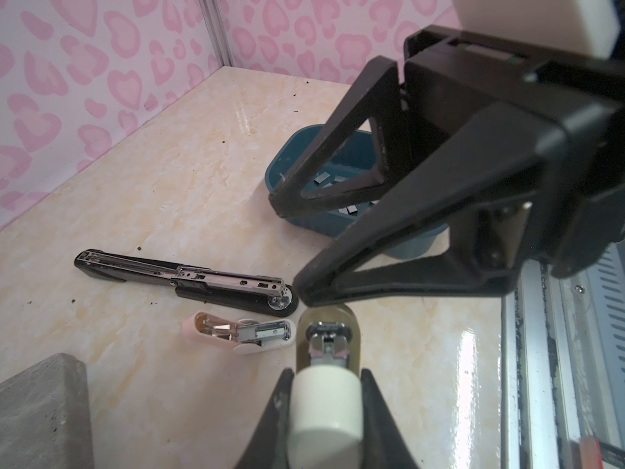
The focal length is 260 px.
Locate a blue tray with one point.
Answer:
[284, 162]

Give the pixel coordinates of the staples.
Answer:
[322, 178]

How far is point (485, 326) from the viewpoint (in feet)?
0.924

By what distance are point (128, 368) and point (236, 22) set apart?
771 millimetres

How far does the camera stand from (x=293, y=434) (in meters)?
0.068

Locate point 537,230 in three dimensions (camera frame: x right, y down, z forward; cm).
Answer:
(6.6, -0.1, 7.4)

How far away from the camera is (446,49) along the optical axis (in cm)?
9.6

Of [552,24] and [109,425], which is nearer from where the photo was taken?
[552,24]

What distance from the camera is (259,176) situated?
0.459 metres

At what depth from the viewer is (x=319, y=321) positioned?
98 millimetres

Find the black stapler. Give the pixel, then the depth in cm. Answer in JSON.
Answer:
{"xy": [186, 280], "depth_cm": 31.4}

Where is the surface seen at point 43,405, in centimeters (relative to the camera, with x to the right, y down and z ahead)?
(-23.9, 14.2, 24.5)

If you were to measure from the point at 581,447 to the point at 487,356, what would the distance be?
0.280 ft

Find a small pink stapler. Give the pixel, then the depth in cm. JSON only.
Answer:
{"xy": [239, 330], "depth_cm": 28.2}

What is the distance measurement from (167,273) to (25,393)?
0.484 ft

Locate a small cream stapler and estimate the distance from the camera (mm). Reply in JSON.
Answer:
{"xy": [327, 405], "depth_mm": 69}

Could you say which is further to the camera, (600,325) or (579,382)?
(600,325)

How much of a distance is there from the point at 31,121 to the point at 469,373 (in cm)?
72.3

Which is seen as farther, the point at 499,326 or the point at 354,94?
the point at 499,326

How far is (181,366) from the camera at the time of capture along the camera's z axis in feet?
0.946

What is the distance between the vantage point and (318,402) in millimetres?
69

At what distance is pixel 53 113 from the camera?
48.0 cm
